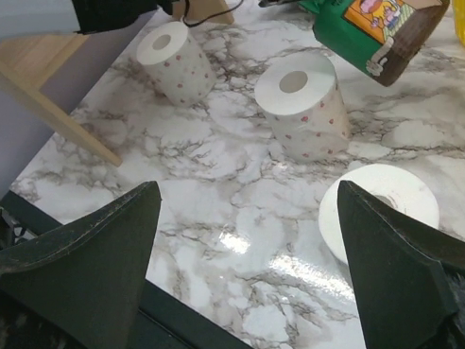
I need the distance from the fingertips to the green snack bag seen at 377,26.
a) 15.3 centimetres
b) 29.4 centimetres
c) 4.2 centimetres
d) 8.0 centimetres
b)
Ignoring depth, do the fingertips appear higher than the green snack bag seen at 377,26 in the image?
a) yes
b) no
b)
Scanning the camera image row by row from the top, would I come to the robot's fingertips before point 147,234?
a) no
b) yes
b)
